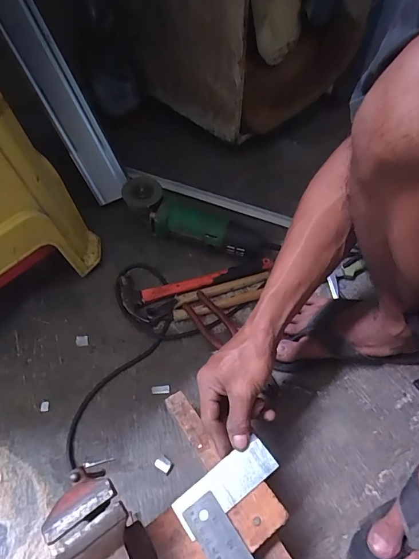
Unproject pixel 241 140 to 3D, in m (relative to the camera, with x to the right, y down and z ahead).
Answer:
(0.069, -0.296, 0.794)

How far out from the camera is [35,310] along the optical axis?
61.9 centimetres

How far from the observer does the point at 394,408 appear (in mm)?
551

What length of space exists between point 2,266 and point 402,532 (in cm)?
60.0

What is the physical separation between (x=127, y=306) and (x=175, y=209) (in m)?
0.215

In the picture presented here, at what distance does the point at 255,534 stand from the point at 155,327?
1.047 ft

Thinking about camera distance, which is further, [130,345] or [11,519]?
[130,345]

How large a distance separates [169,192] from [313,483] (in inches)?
22.07

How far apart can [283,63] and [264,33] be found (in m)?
0.118

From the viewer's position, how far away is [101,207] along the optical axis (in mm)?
721

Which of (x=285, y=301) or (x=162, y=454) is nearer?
(x=285, y=301)

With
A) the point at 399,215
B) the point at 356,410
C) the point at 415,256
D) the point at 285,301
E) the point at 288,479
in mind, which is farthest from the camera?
the point at 356,410

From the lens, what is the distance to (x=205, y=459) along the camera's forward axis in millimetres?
431

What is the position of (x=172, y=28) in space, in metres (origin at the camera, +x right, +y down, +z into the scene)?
(-0.090, -0.602, 0.894)

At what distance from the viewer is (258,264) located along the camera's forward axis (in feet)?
2.188

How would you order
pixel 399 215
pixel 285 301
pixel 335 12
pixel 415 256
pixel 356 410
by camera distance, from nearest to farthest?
pixel 399 215 → pixel 415 256 → pixel 285 301 → pixel 356 410 → pixel 335 12

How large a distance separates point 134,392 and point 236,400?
208 millimetres

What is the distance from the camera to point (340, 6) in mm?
835

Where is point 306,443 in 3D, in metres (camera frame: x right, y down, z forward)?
(0.135, 0.229, 0.519)

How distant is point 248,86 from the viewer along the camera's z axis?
795mm

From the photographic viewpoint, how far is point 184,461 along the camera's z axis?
1.653 ft

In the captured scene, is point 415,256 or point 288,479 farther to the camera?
point 288,479

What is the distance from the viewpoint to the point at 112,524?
0.308 m
